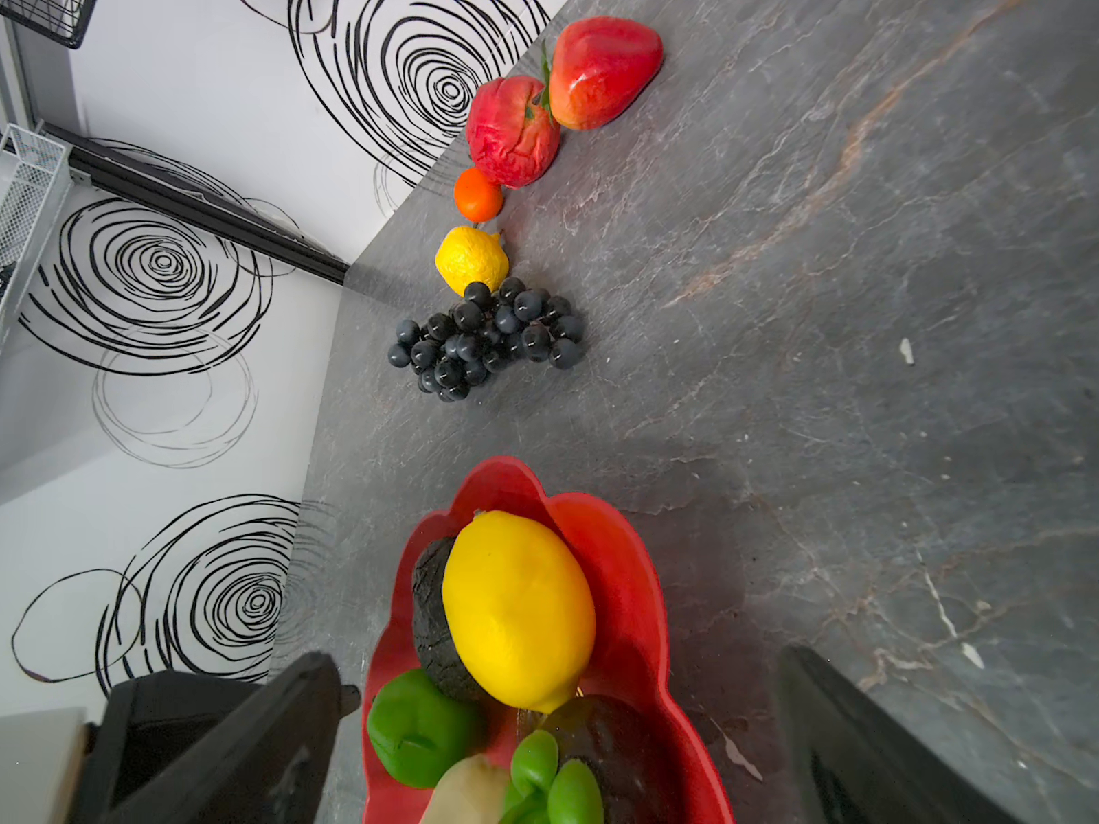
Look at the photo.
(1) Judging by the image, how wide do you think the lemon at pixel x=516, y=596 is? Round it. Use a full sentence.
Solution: The physical width of the lemon at pixel x=516, y=596 comes out to 7 centimeters.
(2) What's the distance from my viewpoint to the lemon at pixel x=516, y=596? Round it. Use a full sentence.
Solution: Measured from the camera, the lemon at pixel x=516, y=596 is 20 centimeters away.
